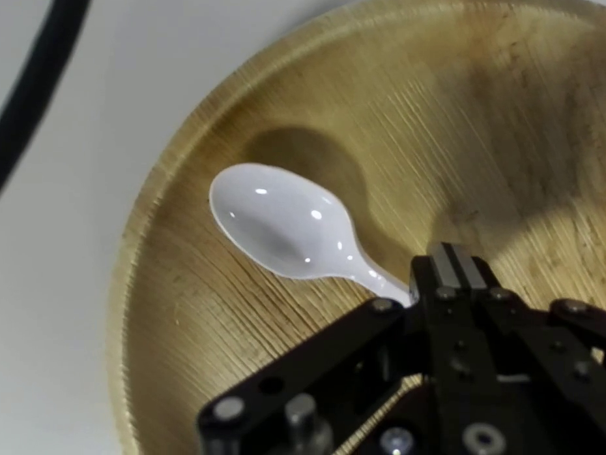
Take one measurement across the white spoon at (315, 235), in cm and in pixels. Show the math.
Physical size ≈ 3.7 cm
Endpoints: (294, 278), (335, 196)
Size in the image = √((335 - 294)² + (278 - 196)²) = 92 px
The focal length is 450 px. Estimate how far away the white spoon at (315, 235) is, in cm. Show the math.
Distance from the camera = focal length · physical size / size in the image = 450 · 3.7 / 92 = 18.1 cm
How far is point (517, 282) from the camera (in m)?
0.17
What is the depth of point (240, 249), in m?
0.17
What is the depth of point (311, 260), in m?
0.18
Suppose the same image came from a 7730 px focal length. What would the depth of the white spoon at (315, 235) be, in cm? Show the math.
Distance from the camera = focal length · physical size / size in the image = 7730 · 3.7 / 92 = 310.9 cm
